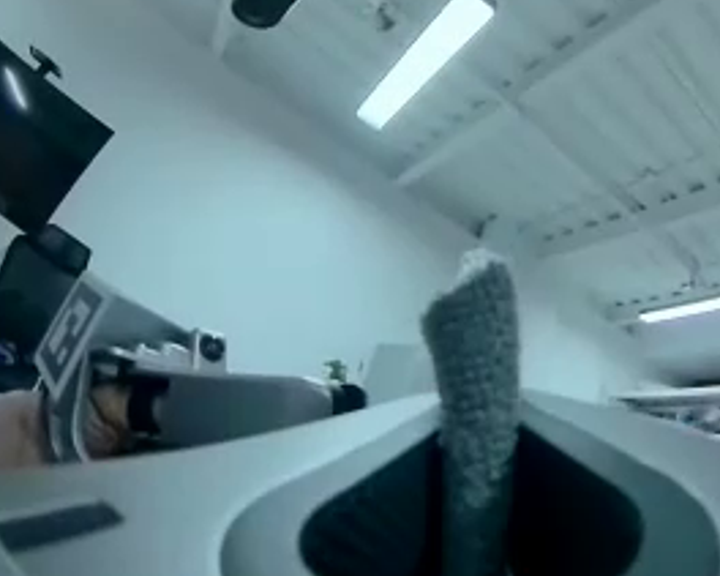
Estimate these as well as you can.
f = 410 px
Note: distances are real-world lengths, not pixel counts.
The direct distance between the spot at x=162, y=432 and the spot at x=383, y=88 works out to 2.16 m.
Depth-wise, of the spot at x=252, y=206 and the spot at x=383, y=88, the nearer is the spot at x=383, y=88.
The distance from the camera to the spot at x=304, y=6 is 2.17 m.
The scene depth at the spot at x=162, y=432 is 0.17 m.
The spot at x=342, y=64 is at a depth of 2.49 m.
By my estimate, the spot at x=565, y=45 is 1.68 m from the camera.
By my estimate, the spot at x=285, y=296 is 2.73 m from the camera.
